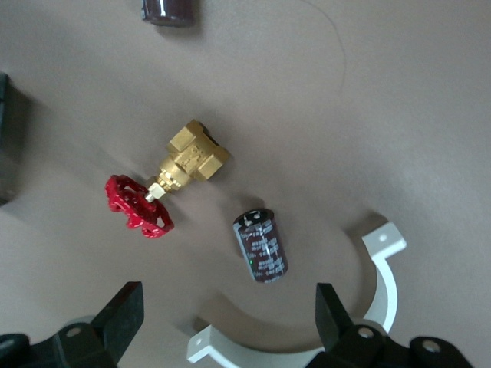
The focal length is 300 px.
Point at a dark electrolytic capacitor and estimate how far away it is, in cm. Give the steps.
Position in the image: (260, 245)
Edges: (250, 210), (270, 281)
Span in the image = √((270 − 250)² + (281 − 210)²) = 74 px
Physical span ≈ 5.3 cm
Depth = focal length × physical span / span in the image = 300 × 5.3 / 74 = 21.5 cm
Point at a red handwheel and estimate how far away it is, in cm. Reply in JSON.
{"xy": [136, 204], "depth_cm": 18.6}
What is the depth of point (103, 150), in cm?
21.0
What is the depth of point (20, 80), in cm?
19.4
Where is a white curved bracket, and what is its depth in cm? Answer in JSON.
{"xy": [380, 295], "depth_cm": 23.3}
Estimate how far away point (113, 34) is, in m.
0.183
